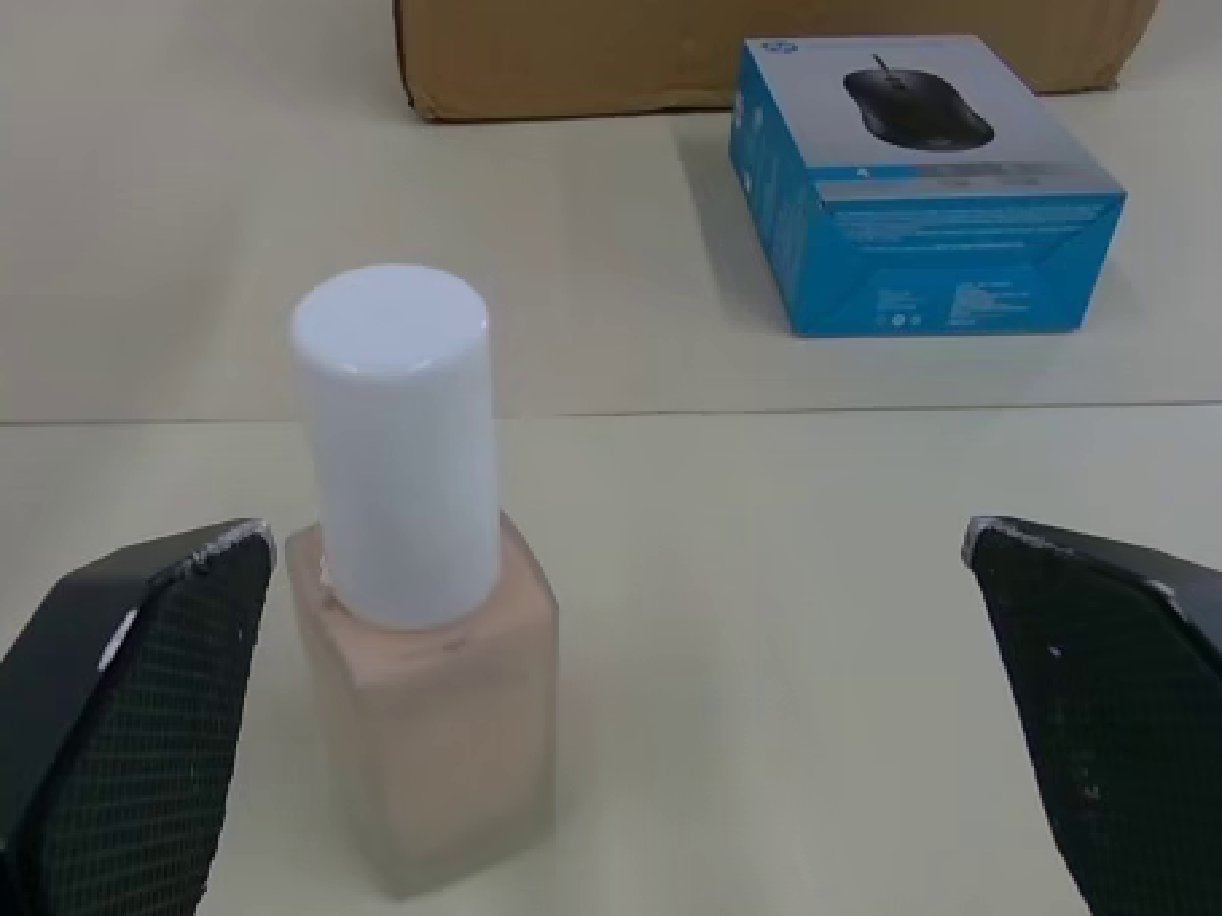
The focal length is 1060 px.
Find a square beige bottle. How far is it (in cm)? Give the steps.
Pixel: (425, 597)
Opposite edges: (297, 601), (530, 549)
Span in pixels = sqrt((530 - 297)^2 + (601 - 549)^2) = 239 px
Actual span: about 3.4 cm
Depth = focal length * actual span / span in pixels = 1060 * 3.4 / 239 = 15.1 cm
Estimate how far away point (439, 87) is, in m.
0.399
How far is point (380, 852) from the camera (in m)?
0.174
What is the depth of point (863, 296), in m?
0.293
